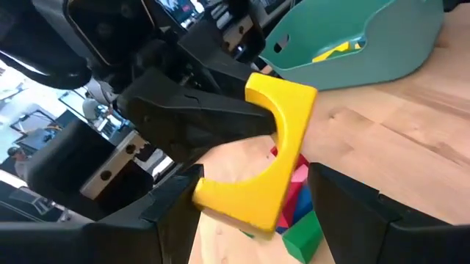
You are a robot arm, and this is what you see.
Q: If the gripper always grabs whichever remaining object is closest to the camera, would it grab the yellow arch block @ 244,204 earlier than the red block @ 289,213?
a) no
b) yes
A: b) yes
Q: Suppose the yellow arch block @ 244,204 and the red block @ 289,213 were aligned directly in front of the lens, one behind the other. Which would be hidden, the red block @ 289,213 or the yellow arch block @ 244,204?
a) the red block
b) the yellow arch block
A: a) the red block
Q: Turned upside down, would this picture show the red block @ 289,213 on the gripper's right?
a) no
b) yes
A: a) no
